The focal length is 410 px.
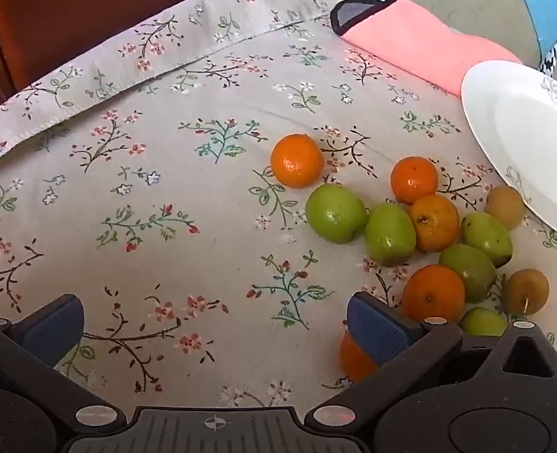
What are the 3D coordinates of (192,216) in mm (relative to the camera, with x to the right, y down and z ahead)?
(-47, -5, 219)

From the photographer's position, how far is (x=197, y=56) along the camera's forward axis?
30.9 centimetres

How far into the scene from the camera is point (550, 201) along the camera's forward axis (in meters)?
0.25

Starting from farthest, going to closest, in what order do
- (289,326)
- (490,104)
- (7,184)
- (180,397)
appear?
(490,104)
(7,184)
(289,326)
(180,397)

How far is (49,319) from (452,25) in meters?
0.53

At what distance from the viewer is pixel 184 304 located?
0.19 m

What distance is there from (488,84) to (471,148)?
0.09 metres

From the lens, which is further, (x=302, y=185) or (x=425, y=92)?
(x=425, y=92)

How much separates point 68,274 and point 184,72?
188 mm

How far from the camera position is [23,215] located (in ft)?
0.68

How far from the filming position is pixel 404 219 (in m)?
0.21

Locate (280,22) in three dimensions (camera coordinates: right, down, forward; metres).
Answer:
(0.007, -0.196, 0.358)

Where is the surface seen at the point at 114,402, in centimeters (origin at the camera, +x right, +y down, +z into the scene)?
(-6.9, 7.9, 15.7)

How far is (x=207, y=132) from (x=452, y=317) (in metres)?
0.18

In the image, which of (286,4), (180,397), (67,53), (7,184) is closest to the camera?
(180,397)

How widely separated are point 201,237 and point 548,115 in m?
0.33

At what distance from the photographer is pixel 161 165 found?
23.9 centimetres

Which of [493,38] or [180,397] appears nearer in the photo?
[180,397]

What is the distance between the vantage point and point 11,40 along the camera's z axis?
0.713 feet

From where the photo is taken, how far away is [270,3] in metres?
0.35

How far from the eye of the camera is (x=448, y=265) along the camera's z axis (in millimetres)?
199

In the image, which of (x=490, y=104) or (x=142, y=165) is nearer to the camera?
(x=142, y=165)

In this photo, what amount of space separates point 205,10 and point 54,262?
0.818ft
